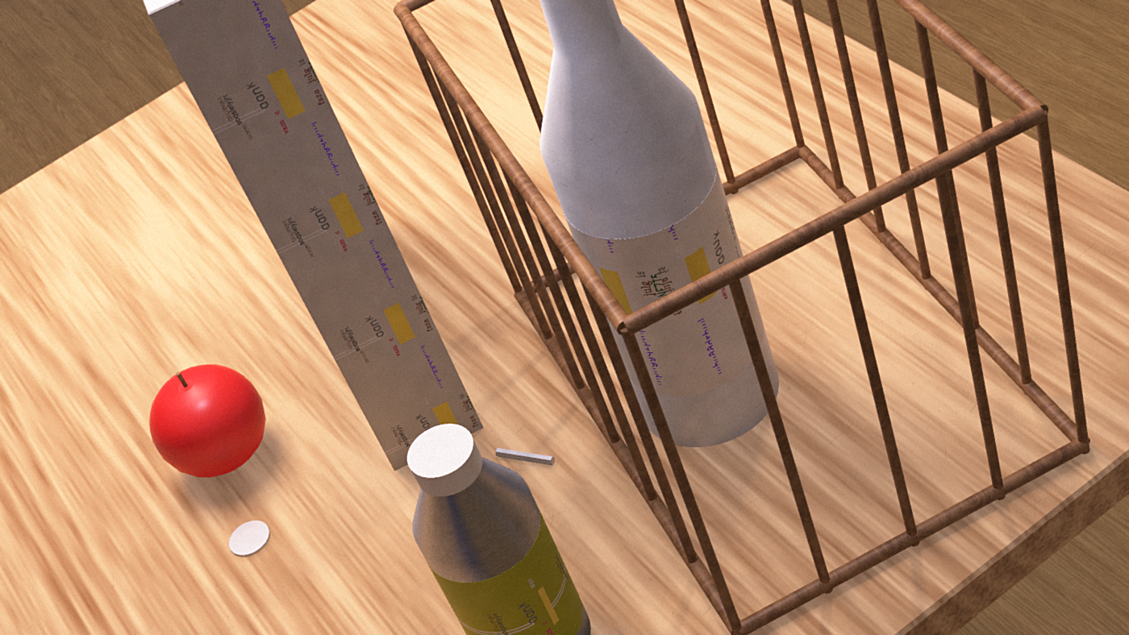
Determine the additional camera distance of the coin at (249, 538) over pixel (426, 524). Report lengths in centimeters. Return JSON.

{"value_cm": 18.1}

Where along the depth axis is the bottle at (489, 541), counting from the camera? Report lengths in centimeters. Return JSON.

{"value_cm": 78.4}

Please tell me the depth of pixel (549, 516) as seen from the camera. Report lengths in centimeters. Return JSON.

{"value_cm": 92.5}

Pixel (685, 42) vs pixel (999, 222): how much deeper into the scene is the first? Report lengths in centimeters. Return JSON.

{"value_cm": 36.7}

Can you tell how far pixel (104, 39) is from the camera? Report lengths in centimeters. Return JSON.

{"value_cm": 277.7}

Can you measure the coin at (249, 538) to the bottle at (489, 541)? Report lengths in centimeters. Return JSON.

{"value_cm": 23.3}

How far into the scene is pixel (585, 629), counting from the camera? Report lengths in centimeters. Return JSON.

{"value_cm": 85.8}

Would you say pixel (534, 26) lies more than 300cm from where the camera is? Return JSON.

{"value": false}

